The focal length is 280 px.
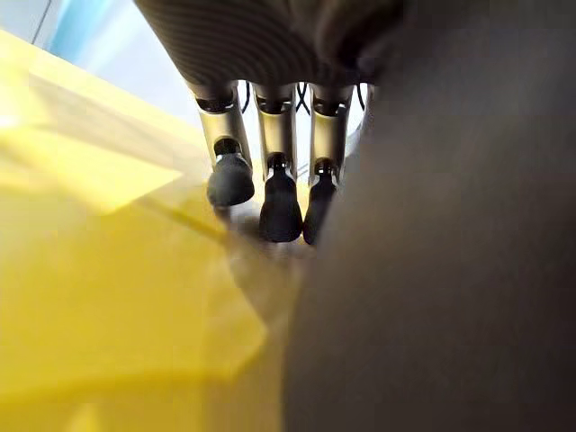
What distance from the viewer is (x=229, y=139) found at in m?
0.11

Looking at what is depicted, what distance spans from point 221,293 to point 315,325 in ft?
0.09

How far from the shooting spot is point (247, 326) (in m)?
0.08

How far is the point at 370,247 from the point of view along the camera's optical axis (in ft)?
0.21

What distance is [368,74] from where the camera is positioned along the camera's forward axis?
0.07 metres

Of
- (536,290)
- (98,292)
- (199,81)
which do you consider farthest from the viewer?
(199,81)

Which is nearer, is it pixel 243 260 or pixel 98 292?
pixel 98 292

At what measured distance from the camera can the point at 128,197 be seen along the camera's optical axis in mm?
97

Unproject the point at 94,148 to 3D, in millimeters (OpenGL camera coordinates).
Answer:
(-82, 35, -116)

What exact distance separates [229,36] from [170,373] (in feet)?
0.26

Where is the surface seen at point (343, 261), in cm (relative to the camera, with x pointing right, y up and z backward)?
(1.2, -0.7, -7.1)

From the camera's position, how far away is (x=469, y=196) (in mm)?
67

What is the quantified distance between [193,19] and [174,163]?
0.10 metres

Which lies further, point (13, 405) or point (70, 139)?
point (70, 139)

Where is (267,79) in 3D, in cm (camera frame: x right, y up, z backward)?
(-0.8, 4.4, -8.1)

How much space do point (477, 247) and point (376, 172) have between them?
0.093 ft

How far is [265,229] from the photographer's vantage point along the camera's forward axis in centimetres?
11.1

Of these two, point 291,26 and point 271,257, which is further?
point 271,257

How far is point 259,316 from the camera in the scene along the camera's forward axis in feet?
0.27

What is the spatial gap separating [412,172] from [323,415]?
2.60 inches

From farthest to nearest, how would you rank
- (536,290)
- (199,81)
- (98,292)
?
1. (199,81)
2. (98,292)
3. (536,290)

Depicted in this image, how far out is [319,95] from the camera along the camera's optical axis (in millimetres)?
103
